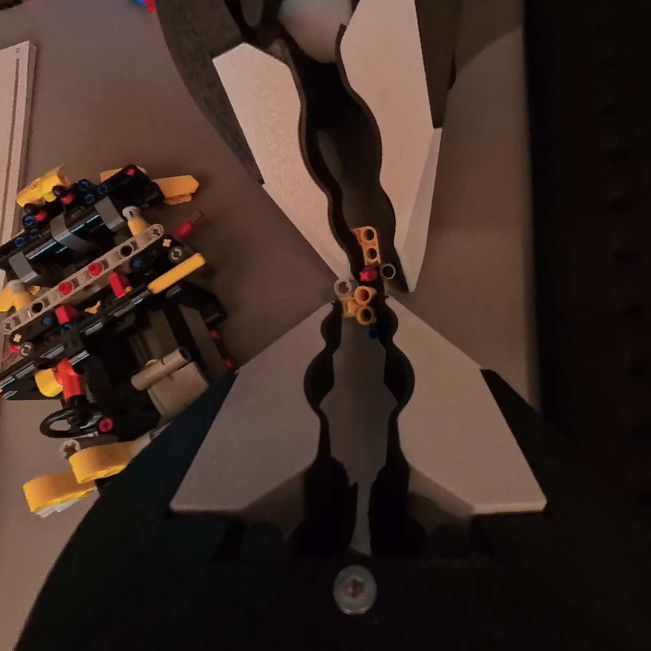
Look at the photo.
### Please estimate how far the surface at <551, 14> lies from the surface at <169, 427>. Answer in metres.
0.230 meters

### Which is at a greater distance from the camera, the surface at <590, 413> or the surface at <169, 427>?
the surface at <590, 413>

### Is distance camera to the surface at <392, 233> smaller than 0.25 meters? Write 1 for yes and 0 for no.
1

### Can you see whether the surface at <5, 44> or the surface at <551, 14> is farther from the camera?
the surface at <5, 44>

